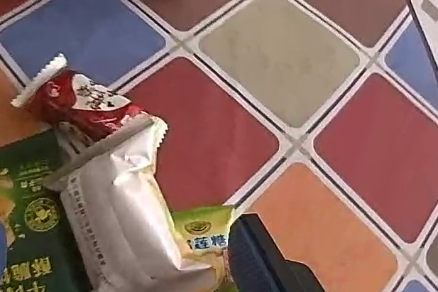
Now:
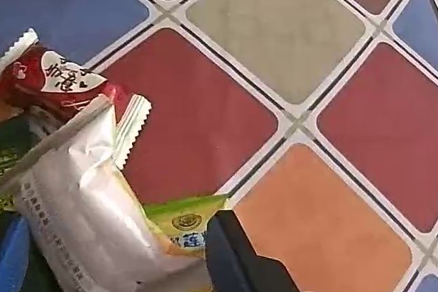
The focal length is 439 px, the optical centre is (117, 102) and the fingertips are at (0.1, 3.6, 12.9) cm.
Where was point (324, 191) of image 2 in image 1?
[319, 204]
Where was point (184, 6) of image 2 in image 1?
[197, 37]
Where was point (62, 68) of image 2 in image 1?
[91, 89]
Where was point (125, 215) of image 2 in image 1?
[153, 220]
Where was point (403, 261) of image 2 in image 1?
[389, 268]
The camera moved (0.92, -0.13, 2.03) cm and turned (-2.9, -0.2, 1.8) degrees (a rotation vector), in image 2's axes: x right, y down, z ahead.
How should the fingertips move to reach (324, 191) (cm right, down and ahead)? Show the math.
Match in image 1: (319, 204)
Lens distortion: too large to triangulate
Estimated depth ≈ 14.6 cm
Right of the camera ≈ 7.6 cm
Down from the camera ≈ 3.3 cm
Offset = (right, down, depth) - fingertips = (7.6, 3.3, 14.6) - (0.1, 3.6, 12.9) = (7.5, -0.3, 1.7) cm
Between the fingers? no
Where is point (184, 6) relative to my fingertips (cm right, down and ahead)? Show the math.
Match in image 1: (197, 37)
Lens distortion: small
Corrected for the turn = (197, 37) rotated by (2.9, 0.2, -1.8) degrees = (197, 12)
Disparity in x = 197 - 184 = 13 px
Pixels from centre = 197 - 117 = 80 px
Depth = (focal length × move right - pixels from centre × move ahead) / disparity = (439 × 0.92 - 80 × 2.03) / 13 = (403.88 - 162.4) / 13 = 241.48 / 13 = 18.6 cm
Right of the camera = (x - centre x) × depth / focal length = (184 - 117) × 18.6 / 439 = 2.8 cm
Down from the camera = (y - centre y) × depth / focal length = (6 - 102) × 18.6 / 439 = -4.1 cm
Offset = (right, down, depth) - fingertips = (2.8, -4.1, 18.6) - (0.1, 3.6, 12.9) = (2.7, -7.7, 5.7) cm
Between the fingers? no
